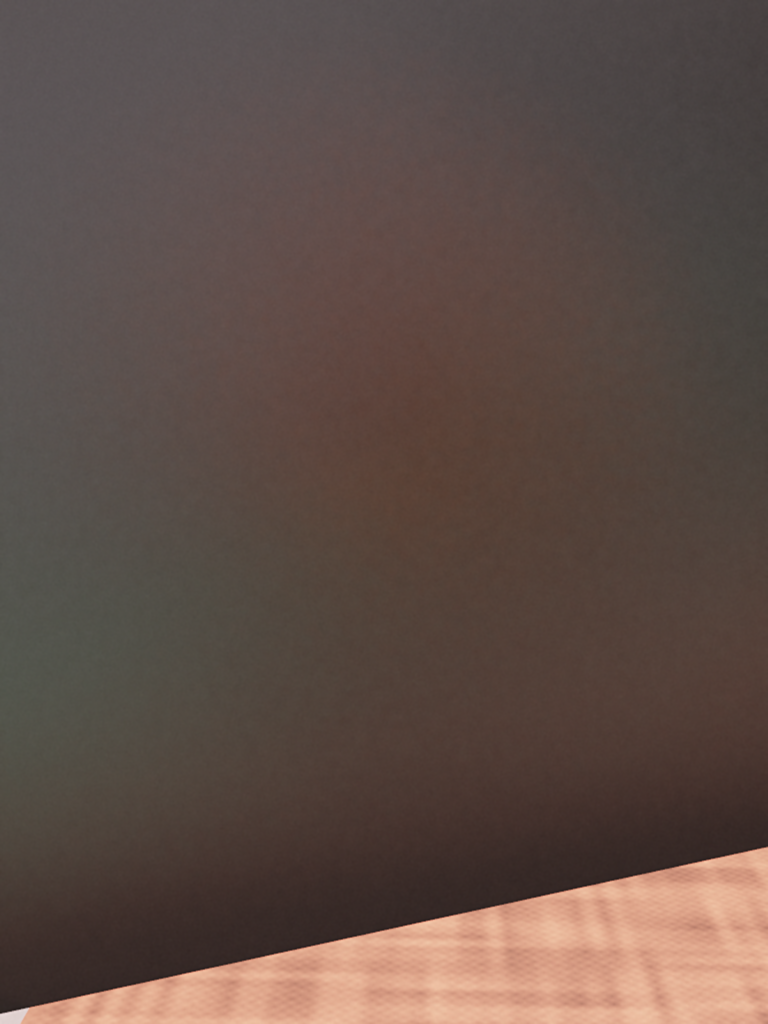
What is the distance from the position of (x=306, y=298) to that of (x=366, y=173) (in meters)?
0.01

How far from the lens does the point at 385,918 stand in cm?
14.6

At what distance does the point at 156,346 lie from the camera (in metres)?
0.13

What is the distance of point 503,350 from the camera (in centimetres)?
14.3

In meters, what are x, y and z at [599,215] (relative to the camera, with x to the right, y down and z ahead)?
(0.023, -0.031, 0.146)

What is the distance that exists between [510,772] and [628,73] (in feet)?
0.25

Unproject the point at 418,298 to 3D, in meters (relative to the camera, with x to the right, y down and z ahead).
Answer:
(0.003, -0.021, 0.138)

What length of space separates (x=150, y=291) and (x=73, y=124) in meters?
0.02

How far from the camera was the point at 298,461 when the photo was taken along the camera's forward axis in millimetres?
135

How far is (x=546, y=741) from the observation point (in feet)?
0.50

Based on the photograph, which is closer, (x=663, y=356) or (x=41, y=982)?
(x=41, y=982)

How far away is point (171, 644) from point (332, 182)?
1.83 inches

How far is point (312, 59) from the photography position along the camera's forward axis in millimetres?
130

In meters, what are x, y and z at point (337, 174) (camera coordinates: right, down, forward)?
(-0.004, -0.032, 0.133)

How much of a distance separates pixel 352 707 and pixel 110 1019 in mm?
37

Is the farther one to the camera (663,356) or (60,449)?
(663,356)

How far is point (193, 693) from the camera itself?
0.437 feet

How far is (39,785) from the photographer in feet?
0.42

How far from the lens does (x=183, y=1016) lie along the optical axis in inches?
5.06
